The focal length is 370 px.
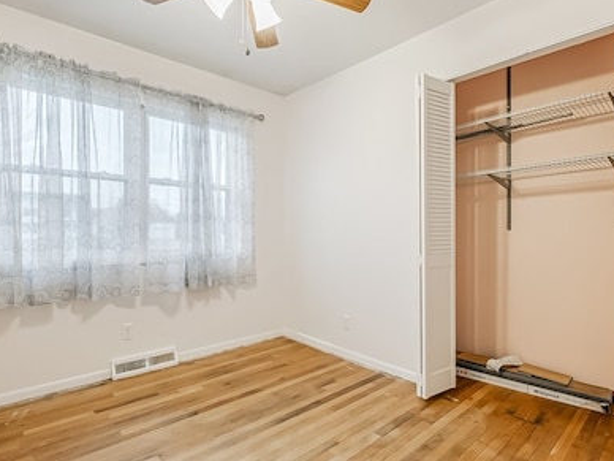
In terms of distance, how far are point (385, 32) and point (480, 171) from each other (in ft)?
4.37

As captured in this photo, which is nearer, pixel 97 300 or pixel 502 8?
pixel 502 8

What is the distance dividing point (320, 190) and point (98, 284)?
81.7 inches

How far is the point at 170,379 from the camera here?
2952 millimetres

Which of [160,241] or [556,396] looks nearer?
[556,396]

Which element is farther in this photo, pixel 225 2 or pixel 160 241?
pixel 160 241

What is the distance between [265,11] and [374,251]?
201 cm

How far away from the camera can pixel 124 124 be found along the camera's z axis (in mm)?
2982

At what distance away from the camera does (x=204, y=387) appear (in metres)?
2.79

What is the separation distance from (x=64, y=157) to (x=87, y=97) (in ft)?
1.62

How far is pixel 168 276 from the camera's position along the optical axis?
3.19 metres

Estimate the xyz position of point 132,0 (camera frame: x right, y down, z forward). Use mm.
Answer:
(-1134, -1497, 2437)

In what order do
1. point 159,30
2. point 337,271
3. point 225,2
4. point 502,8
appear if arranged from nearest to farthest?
1. point 225,2
2. point 502,8
3. point 159,30
4. point 337,271

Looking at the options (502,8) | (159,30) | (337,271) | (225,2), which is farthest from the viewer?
(337,271)

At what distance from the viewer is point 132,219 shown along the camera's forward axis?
9.91 feet

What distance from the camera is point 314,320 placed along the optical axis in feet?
12.3

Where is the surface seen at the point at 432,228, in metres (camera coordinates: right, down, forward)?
(0.89, -0.01, 2.54)

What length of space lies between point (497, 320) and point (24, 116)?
3.86 m

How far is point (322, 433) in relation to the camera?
2.12 metres

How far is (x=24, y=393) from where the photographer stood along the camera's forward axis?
261 cm

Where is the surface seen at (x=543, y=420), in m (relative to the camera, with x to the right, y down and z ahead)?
(1.44, 1.16, 2.18)

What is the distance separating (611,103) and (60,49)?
12.7 feet

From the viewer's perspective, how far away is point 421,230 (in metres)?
2.49
